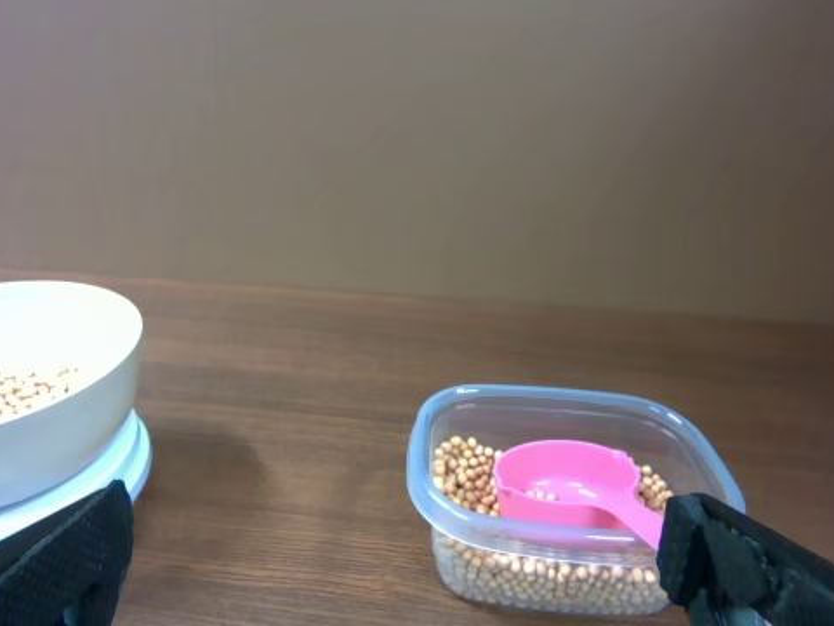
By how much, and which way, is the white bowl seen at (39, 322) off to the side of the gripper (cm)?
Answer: From here, 24.3 cm left.
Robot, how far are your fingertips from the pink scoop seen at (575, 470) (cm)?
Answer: Distance is 25.1 cm.
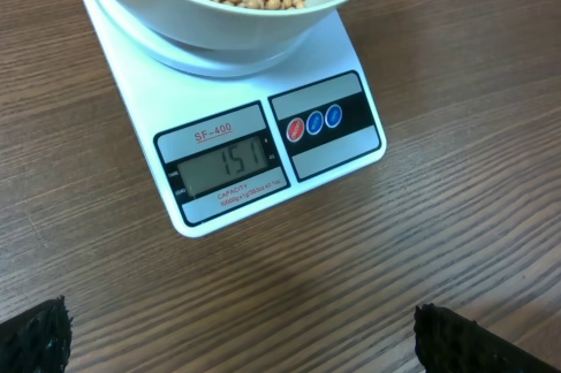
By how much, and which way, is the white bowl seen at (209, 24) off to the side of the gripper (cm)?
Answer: From here, 1.7 cm left.
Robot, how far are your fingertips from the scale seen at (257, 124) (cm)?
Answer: Distance is 14.8 cm.
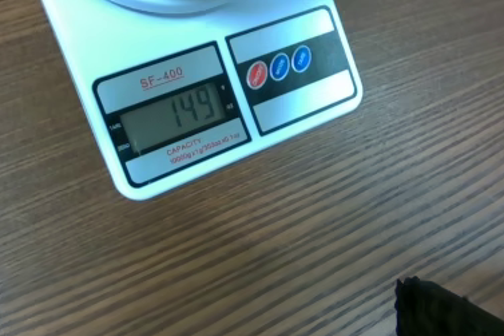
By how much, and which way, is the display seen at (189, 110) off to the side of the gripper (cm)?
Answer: From here, 0.9 cm left.
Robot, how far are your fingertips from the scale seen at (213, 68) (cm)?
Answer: Distance is 14.8 cm.
